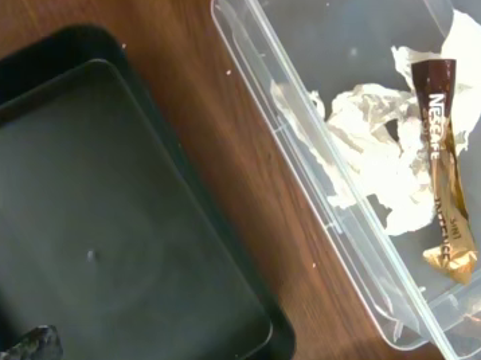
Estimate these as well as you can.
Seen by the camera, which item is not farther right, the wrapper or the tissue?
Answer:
The tissue.
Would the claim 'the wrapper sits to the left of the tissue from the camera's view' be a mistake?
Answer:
Yes.
